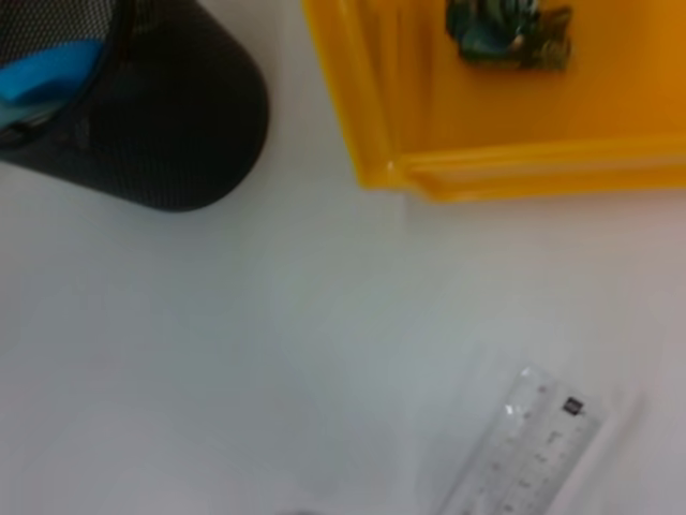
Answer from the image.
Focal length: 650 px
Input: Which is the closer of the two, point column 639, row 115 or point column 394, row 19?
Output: Point column 394, row 19
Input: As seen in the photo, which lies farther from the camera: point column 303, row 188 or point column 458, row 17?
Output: Point column 303, row 188
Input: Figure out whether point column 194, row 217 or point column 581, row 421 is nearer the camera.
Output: Point column 581, row 421
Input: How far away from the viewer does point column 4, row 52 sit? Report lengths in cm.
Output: 23.0 cm
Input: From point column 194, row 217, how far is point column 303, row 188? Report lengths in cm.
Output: 4.9 cm
